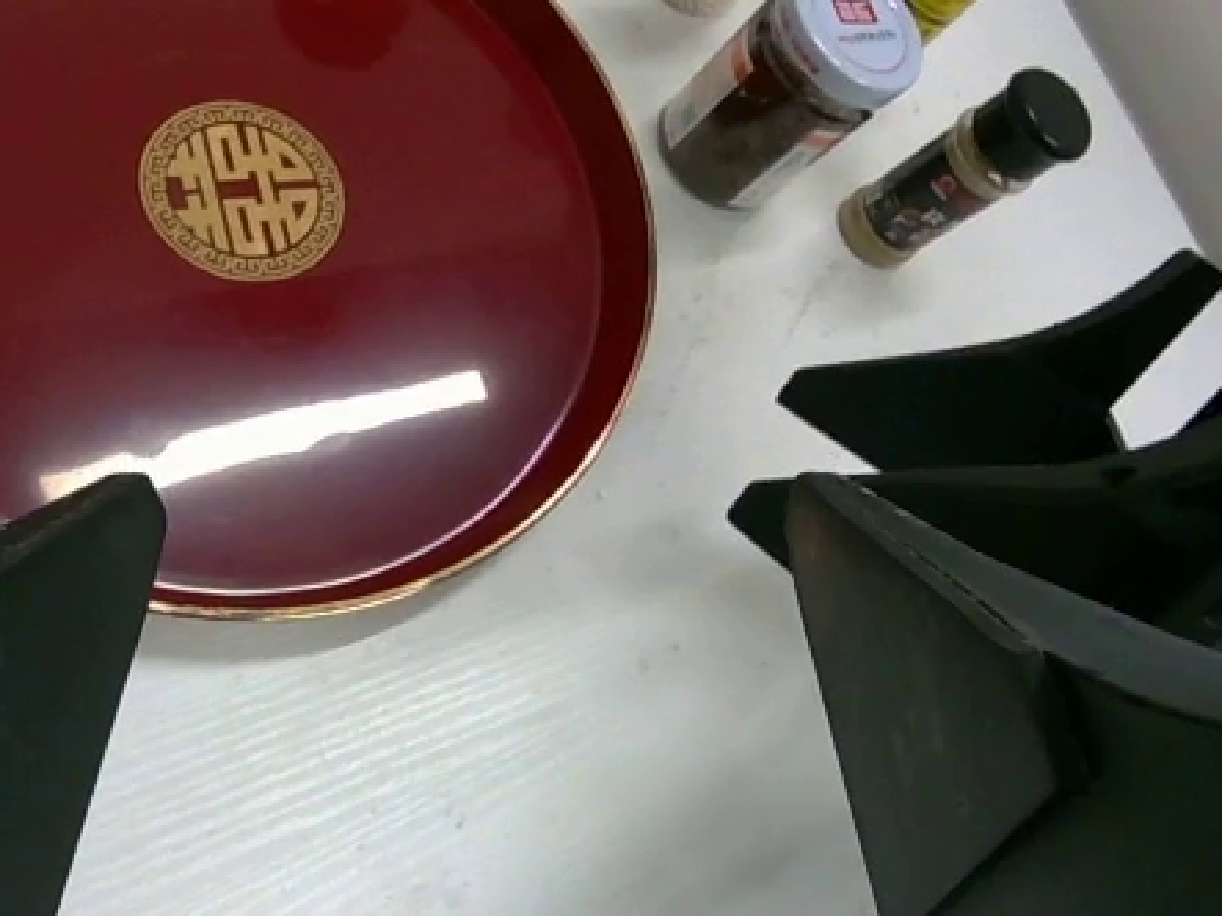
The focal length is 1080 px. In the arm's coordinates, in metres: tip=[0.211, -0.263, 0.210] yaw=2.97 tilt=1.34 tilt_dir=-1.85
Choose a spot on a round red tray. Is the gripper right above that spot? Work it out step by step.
Round red tray: pixel (147, 142)
Going straight down, the gripper lands at: (201, 694)
Error right in the picture ≈ -0.041 m
Error up in the picture ≈ 0.178 m
Picture right, in the arm's axes = (cos(yaw), sin(yaw)) = (cos(2.97), sin(2.97)) = (-0.985, 0.171)
Picture up, in the arm's axes = (-sin(yaw), cos(yaw)) = (-0.171, -0.985)
Move = error right × picture right + error up × picture up = -0.041 × (-0.985, 0.171) + 0.178 × (-0.171, -0.985) = (0.010, -0.182) m
Target = tip + move = (0.211, -0.263) + (0.010, -0.182) = (0.221, -0.445) m
Length of the move = √(0.010² + (-0.182)²) = 0.182 m
Lined up (within 0.02 m)? 0.182 ≥ 0.02, so no
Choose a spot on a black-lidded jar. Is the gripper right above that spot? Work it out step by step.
Black-lidded jar: pixel (1030, 128)
Going straight down, the gripper lands at: (201, 694)
Error right in the picture ≈ 0.266 m
Error up in the picture ≈ 0.211 m
Picture right, in the arm's axes = (cos(yaw), sin(yaw)) = (cos(2.97), sin(2.97)) = (-0.985, 0.171)
Picture up, in the arm's axes = (-sin(yaw), cos(yaw)) = (-0.171, -0.985)
Move = error right × picture right + error up × picture up = 0.266 × (-0.985, 0.171) + 0.211 × (-0.171, -0.985) = (-0.298, -0.162) m
Target = tip + move = (0.211, -0.263) + (-0.298, -0.162) = (-0.087, -0.425) m
Length of the move = √((-0.298)² + (-0.162)²) = 0.339 m
Lined up (within 0.02 m)? 0.339 ≥ 0.02, so no
